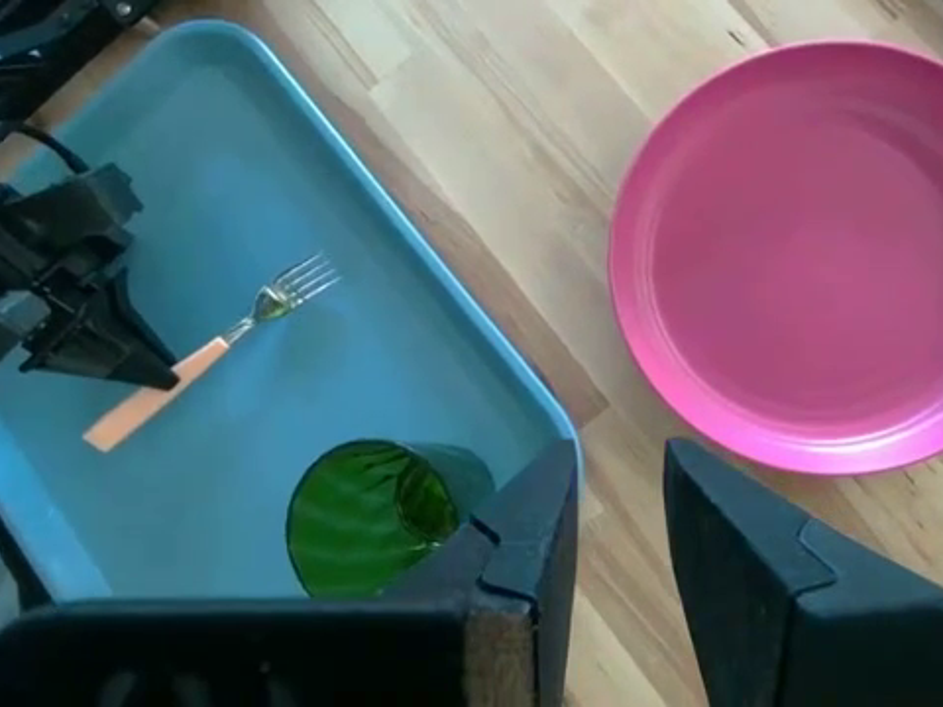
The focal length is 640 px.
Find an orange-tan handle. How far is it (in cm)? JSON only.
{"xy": [142, 405], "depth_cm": 42.9}
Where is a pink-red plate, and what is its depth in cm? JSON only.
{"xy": [839, 256], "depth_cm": 38.8}
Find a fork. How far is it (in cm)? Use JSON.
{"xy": [307, 277], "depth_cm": 44.3}
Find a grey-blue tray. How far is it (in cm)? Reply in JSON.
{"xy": [150, 519], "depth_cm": 44.9}
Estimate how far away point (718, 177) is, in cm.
39.9
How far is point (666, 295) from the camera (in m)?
0.399
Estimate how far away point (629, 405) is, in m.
0.407
